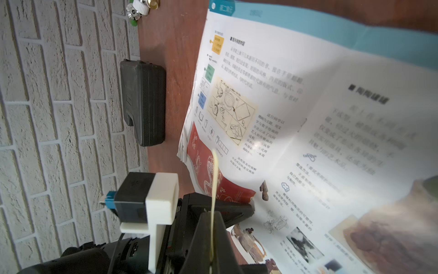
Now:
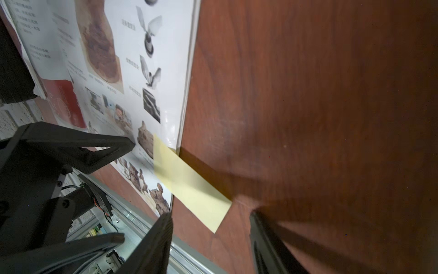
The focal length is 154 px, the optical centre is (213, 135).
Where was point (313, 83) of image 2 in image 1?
out of view
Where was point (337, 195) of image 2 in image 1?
out of view
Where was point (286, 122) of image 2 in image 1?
out of view
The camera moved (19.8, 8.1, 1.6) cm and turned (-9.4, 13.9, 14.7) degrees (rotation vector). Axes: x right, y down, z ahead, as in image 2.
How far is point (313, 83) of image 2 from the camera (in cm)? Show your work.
Same point in image 1: out of view, so can't triangulate
Estimated depth ≈ 5.3 cm
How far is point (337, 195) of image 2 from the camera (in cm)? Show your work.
Same point in image 1: out of view, so can't triangulate
Estimated depth ≈ 6.3 cm
